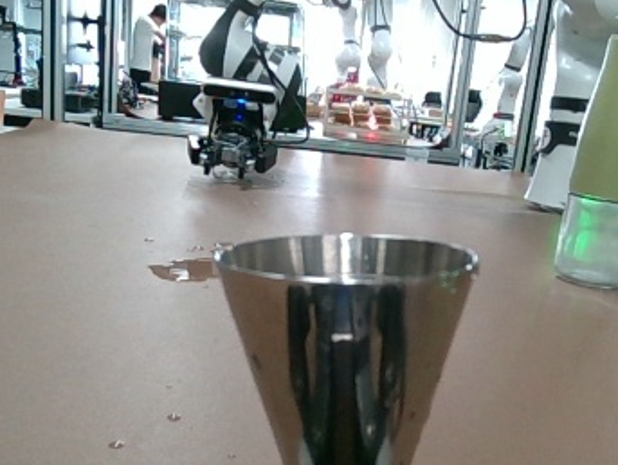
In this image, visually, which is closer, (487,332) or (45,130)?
(487,332)

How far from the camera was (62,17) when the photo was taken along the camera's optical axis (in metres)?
1.67

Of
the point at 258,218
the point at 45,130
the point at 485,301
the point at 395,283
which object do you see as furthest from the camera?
the point at 45,130

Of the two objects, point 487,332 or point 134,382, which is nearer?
point 134,382

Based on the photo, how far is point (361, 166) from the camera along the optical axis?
1516mm

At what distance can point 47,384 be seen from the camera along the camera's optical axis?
0.35m

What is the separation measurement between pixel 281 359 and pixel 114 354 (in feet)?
1.01

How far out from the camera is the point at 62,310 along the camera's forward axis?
456 millimetres

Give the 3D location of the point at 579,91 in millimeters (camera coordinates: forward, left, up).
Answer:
(1106, -439, 231)

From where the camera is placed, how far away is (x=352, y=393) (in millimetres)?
104

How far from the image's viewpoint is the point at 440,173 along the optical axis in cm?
155.9

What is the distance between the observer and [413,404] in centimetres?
10.8

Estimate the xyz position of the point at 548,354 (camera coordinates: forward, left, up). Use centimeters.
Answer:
(44.6, -16.0, -8.1)

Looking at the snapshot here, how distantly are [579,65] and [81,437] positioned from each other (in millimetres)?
1032

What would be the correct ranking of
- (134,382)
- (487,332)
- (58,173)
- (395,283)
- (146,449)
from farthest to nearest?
(58,173) > (487,332) > (134,382) > (146,449) > (395,283)

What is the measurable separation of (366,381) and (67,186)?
864mm

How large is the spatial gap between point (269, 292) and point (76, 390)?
10.71 inches

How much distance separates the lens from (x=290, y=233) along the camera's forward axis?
76.4cm

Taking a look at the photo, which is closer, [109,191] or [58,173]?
[109,191]

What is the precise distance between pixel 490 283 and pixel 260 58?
74.5 centimetres

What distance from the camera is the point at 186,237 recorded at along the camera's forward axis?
695 mm

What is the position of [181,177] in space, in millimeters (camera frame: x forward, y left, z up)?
(1083, 188, 81)

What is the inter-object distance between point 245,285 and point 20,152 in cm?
118.2
